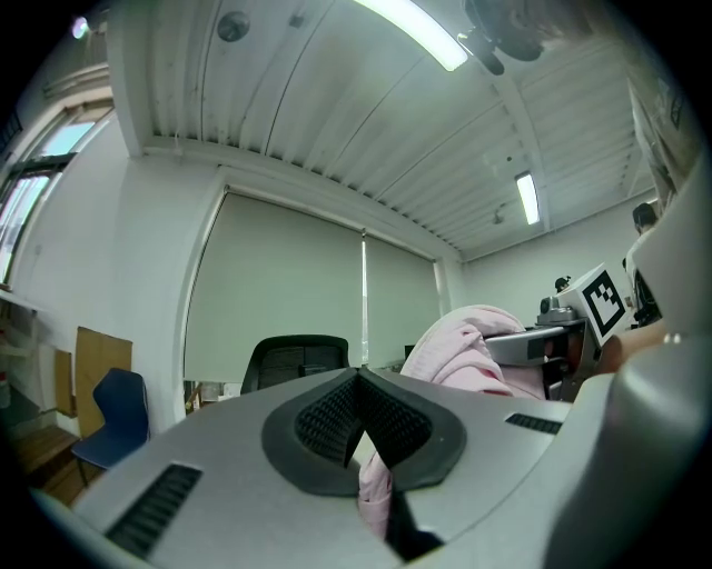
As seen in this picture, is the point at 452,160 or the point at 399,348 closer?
the point at 452,160

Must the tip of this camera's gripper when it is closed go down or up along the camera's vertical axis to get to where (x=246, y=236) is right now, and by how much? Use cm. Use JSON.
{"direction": "up", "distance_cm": 53.2}

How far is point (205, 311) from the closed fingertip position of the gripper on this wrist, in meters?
1.60

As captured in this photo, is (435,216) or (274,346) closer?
(274,346)

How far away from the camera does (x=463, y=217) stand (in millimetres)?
2404

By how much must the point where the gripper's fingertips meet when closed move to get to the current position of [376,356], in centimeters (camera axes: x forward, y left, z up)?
(183.1, -23.7, -81.4)

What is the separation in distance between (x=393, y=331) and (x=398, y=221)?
160.9cm

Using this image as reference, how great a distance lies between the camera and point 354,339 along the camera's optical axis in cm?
183.1

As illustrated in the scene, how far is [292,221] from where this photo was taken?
1.75m

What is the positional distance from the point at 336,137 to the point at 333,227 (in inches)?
40.31

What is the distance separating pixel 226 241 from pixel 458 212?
3.11 metres

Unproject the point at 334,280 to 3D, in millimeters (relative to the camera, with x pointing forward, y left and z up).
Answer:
(1868, 248, 50)

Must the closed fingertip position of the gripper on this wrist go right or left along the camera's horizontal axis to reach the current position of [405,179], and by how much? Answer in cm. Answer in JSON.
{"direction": "right", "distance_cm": 59.5}

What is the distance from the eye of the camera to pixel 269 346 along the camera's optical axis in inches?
15.45

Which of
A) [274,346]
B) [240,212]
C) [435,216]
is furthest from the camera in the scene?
[435,216]

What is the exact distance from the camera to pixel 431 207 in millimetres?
2264

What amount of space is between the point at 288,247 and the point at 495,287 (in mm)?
3761

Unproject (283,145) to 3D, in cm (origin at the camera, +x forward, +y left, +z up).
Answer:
(134.1, 74.9, 143.8)

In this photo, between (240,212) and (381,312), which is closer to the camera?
(240,212)

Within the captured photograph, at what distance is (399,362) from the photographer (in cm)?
210.7

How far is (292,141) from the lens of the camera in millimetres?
1315

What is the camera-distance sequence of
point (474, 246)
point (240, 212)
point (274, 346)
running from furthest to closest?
point (474, 246) → point (240, 212) → point (274, 346)

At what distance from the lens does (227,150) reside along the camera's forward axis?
117.3 cm

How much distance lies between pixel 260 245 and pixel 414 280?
2255 millimetres

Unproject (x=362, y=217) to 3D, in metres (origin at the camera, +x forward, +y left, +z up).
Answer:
(2.117, -0.076, 0.896)

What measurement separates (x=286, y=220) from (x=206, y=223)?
0.81 meters

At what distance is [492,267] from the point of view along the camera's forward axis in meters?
2.96
